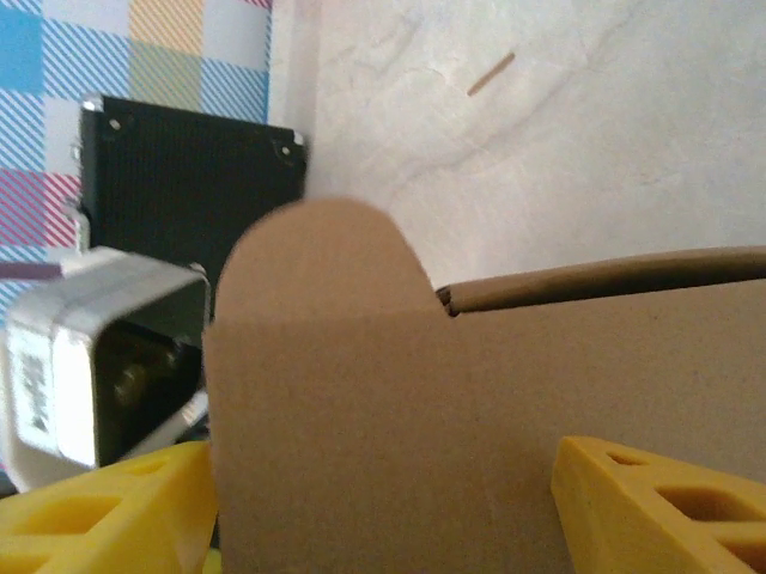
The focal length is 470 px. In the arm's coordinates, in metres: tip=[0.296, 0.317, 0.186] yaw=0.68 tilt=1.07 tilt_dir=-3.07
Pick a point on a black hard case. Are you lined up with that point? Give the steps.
Black hard case: at (180, 179)
Going straight down, the gripper lands at: (740, 387)
Error right in the picture ≈ -0.387 m
Error up in the picture ≈ 0.165 m
Picture right, in the arm's axes = (cos(yaw), sin(yaw)) = (cos(0.68), sin(0.68)) = (0.778, 0.629)
Picture up, in the arm's axes = (-sin(yaw), cos(yaw)) = (-0.629, 0.778)
Move = error right · picture right + error up · picture up = -0.387 · (0.778, 0.629) + 0.165 · (-0.629, 0.778) = (-0.405, -0.115) m
Target = tip + move = (0.296, 0.317) + (-0.405, -0.115) = (-0.109, 0.202) m
Distance to move = √((-0.405)² + (-0.115)²) = 0.421 m
Lined up (within 0.02 m)? 0.421 ≥ 0.02, so no
